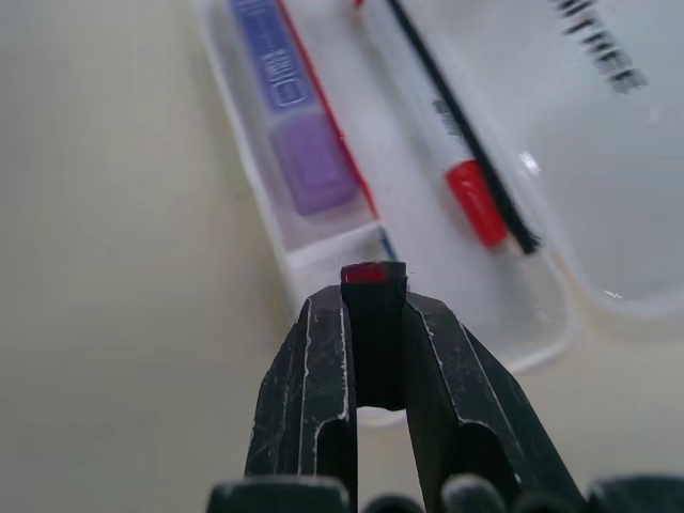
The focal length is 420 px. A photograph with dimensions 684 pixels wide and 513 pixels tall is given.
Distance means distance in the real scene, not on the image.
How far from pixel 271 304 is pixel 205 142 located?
0.073m

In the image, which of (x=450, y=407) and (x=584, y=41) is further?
(x=584, y=41)

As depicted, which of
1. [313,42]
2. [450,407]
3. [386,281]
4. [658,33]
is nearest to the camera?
[450,407]

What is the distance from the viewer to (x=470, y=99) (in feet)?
0.561

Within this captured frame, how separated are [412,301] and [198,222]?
10.2cm

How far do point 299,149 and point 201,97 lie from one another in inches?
2.03

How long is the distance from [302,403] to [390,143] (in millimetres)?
133

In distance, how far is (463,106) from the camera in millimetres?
169

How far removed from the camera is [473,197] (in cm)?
15.6

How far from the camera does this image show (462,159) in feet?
0.525

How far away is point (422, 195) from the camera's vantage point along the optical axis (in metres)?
0.165

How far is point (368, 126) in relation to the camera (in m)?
0.175

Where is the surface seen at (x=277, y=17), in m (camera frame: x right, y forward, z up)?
(-0.026, 0.179, 0.102)

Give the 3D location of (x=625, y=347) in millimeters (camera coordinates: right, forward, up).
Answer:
(102, 148, -33)

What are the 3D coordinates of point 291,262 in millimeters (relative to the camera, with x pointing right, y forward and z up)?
(-17, 155, -2)

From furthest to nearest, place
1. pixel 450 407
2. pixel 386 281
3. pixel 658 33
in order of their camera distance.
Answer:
1. pixel 658 33
2. pixel 386 281
3. pixel 450 407

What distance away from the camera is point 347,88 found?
181mm

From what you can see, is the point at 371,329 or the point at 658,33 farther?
the point at 658,33

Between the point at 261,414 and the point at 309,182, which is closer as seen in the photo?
the point at 261,414

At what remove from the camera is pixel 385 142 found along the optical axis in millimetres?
173

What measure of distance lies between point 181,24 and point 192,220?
0.098m

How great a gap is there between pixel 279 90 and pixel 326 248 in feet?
0.229

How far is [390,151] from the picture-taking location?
171 mm
